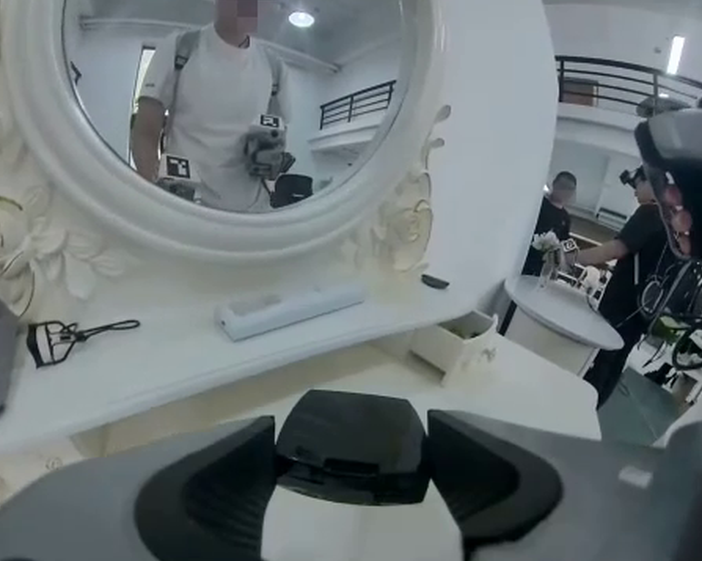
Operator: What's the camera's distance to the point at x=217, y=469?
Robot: Around 55 mm.
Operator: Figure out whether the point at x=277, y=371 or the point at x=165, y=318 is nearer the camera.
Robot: The point at x=165, y=318.
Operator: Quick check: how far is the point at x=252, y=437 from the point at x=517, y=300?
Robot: Around 1060 mm.
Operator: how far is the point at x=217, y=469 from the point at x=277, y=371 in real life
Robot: Around 248 mm.
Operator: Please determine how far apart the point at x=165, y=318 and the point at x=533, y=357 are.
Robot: Around 624 mm.
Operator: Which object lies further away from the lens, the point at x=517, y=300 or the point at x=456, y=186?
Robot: The point at x=517, y=300.
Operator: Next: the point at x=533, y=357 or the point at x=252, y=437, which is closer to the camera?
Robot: The point at x=252, y=437.
